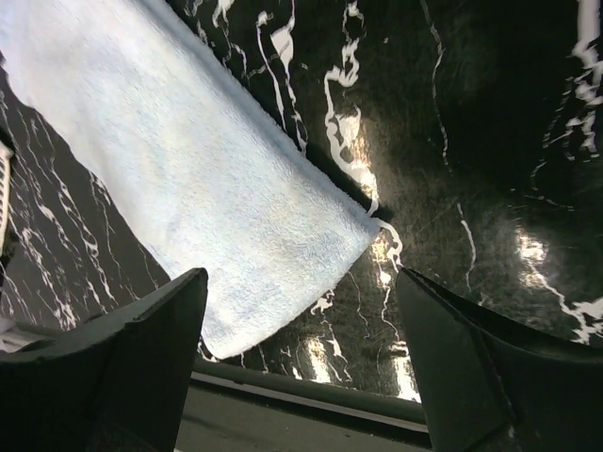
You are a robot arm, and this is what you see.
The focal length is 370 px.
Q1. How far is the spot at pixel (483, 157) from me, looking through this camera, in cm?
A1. 18.7

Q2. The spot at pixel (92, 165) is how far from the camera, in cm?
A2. 32.9

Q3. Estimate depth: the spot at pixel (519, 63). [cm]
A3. 16.6

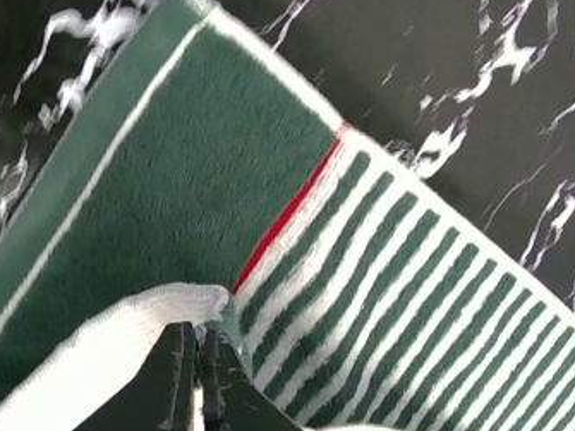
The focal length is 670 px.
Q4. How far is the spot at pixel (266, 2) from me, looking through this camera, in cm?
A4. 23.5

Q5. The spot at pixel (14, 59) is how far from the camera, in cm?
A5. 20.1

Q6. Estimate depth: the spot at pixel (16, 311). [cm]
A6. 22.0

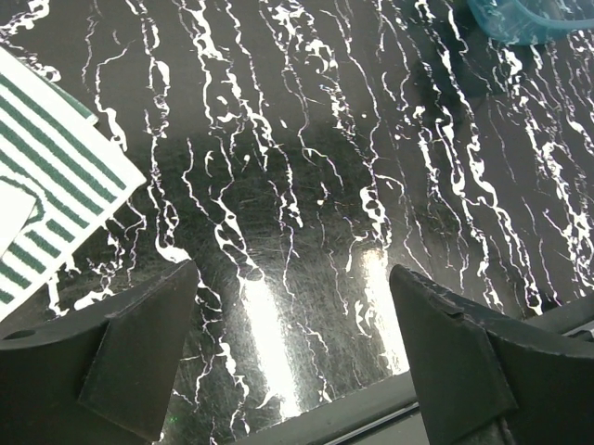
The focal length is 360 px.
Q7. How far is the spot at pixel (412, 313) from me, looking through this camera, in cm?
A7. 12.4

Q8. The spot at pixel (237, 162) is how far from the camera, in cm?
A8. 37.1

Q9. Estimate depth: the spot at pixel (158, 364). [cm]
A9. 10.8

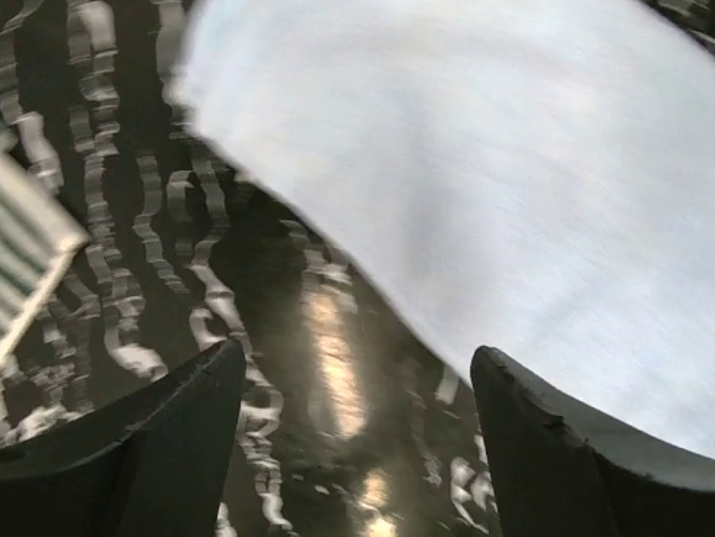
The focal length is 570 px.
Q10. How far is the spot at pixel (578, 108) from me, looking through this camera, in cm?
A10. 25.7

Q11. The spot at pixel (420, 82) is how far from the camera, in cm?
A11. 27.0

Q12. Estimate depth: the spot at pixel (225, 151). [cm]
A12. 30.4

